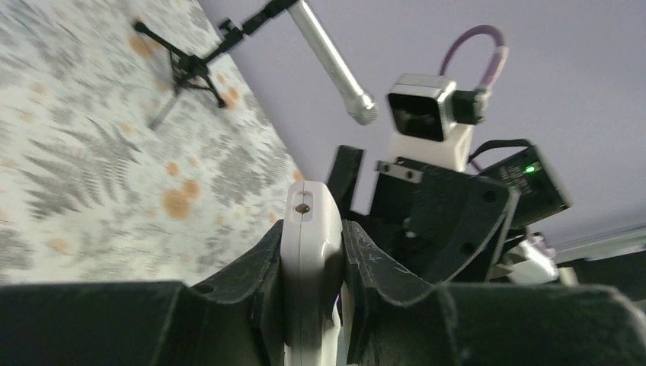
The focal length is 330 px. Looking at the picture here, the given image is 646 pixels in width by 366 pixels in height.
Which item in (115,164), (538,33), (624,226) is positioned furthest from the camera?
(624,226)

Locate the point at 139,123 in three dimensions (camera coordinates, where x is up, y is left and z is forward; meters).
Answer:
(0.089, 0.262, 0.459)

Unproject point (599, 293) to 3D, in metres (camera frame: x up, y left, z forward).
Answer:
(-0.011, -0.029, 0.034)

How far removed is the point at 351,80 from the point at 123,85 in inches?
12.95

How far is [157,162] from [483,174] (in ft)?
1.363

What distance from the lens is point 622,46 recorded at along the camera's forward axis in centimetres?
56.8

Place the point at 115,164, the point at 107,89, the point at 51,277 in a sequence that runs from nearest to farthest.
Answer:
the point at 51,277, the point at 115,164, the point at 107,89

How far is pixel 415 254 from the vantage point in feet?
0.789

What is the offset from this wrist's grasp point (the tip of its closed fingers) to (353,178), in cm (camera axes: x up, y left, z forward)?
(2.5, -2.4, 9.8)

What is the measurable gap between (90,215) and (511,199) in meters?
0.405

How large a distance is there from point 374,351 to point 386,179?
0.201 m

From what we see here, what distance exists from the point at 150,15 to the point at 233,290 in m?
0.647

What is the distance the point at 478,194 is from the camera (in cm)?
19.6

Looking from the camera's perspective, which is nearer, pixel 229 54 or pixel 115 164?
pixel 115 164

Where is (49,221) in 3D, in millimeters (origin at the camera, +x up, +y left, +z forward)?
(-35, 274, 322)

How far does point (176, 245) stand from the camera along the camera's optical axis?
1.431 feet

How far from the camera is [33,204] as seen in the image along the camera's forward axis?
31.7cm

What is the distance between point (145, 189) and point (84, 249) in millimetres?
110

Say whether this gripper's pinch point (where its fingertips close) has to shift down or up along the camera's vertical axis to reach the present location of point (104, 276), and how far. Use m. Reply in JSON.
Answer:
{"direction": "down", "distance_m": 0.078}

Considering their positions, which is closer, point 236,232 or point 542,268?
point 542,268

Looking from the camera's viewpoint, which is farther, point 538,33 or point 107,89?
point 538,33

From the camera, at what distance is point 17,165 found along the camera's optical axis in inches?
12.54

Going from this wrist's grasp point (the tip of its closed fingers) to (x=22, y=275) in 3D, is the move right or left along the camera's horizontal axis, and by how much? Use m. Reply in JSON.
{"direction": "left", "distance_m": 0.269}

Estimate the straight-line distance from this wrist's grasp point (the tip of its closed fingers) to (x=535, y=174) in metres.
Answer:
0.193

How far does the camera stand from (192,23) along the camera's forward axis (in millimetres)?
659

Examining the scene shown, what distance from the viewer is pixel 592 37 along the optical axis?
1.882 feet

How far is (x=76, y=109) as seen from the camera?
38.9 centimetres
